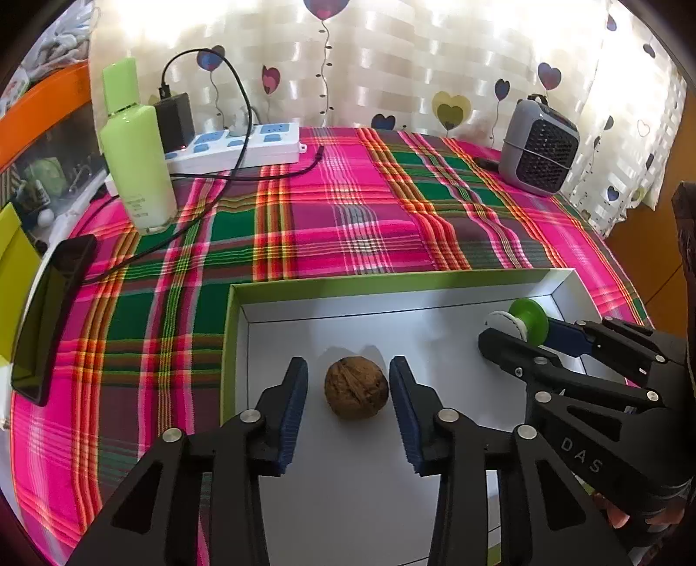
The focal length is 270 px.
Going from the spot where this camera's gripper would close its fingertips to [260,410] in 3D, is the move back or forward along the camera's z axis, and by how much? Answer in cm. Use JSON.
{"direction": "back", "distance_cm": 5.0}

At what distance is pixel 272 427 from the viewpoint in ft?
0.242

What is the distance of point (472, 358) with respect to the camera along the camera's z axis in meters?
0.145

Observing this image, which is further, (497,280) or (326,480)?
(497,280)

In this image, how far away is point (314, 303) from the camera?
13.8cm

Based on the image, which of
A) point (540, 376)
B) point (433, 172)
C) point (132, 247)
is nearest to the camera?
point (540, 376)

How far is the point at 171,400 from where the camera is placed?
0.373ft

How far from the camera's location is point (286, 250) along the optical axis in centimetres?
18.1

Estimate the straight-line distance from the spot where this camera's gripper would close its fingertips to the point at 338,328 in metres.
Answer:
0.025

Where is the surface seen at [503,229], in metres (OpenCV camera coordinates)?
(0.149, -0.064, 0.220)

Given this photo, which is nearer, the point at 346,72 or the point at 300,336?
the point at 300,336

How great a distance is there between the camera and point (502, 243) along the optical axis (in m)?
0.212

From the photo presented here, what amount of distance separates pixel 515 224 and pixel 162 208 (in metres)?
0.339

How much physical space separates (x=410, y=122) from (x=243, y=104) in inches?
10.88

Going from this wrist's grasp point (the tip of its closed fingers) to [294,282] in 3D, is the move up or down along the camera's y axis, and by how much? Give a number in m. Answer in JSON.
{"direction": "up", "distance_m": 0.041}

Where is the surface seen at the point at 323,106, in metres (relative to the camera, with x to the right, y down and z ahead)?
(-0.037, -0.290, 0.334)

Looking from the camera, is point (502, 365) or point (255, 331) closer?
point (502, 365)

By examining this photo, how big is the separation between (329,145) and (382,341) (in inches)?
10.30

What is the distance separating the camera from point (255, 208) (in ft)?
0.676

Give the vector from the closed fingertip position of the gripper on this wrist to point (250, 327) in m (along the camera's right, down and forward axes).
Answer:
(-0.054, -0.017, 0.012)

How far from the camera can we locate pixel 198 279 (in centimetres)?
16.0

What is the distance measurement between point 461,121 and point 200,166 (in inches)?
16.81

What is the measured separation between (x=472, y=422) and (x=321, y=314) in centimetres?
9.7

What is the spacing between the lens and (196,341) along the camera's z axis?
13.4cm

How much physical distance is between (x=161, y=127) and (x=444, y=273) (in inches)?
12.40

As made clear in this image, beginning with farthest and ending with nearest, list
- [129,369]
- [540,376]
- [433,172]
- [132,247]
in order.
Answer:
1. [433,172]
2. [132,247]
3. [129,369]
4. [540,376]

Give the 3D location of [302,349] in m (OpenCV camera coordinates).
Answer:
(-0.024, 0.028, 0.140)
